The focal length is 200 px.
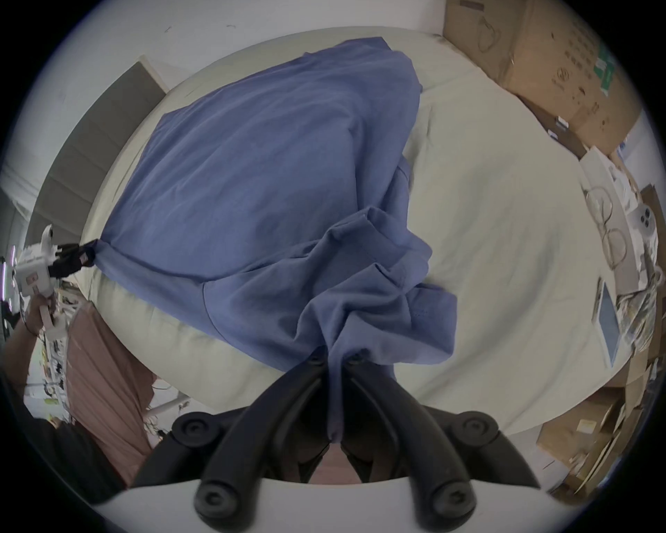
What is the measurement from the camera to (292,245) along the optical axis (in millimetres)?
154

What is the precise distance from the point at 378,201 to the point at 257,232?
4.05 inches

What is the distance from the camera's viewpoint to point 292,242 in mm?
155

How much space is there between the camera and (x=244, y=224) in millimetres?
158

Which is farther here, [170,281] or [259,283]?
[170,281]

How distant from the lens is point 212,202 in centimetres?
16.6

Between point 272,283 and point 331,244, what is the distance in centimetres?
5.4

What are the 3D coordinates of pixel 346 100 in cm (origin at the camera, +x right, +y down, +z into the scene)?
(1.4, -17.2, 15.6)

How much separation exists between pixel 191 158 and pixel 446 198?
28.2 centimetres

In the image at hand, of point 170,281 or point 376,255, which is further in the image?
point 170,281

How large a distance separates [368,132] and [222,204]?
157mm

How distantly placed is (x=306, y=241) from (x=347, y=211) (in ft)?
0.131

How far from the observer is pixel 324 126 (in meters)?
0.157

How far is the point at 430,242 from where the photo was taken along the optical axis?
0.155 metres

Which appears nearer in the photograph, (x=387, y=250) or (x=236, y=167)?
(x=387, y=250)

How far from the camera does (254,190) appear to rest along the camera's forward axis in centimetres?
16.1

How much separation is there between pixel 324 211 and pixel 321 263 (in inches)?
1.65

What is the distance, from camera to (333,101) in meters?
0.155

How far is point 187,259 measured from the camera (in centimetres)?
16.7

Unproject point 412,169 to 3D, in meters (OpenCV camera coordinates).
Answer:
(0.073, -0.088, 0.157)

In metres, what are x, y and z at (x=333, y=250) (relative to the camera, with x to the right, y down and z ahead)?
(0.000, -0.012, 0.146)
